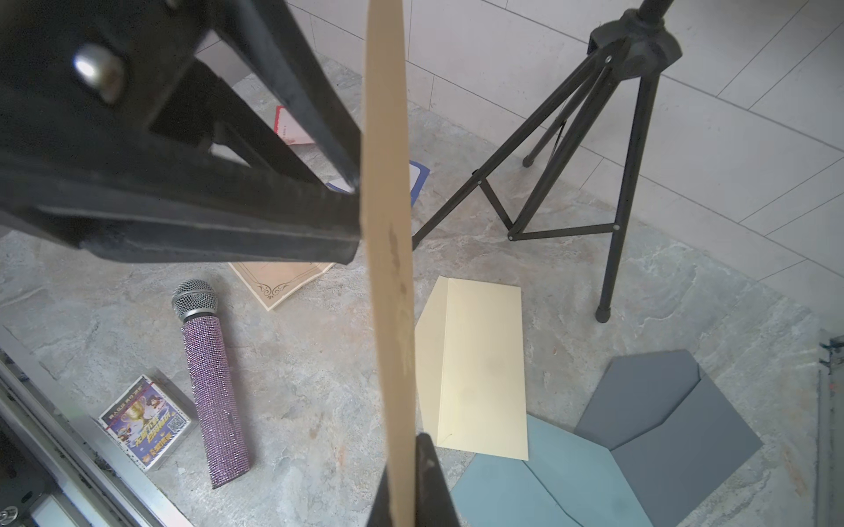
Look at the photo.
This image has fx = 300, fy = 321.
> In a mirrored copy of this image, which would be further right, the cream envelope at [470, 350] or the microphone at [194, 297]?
The microphone.
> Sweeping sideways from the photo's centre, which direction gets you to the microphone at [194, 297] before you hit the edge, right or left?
Left.
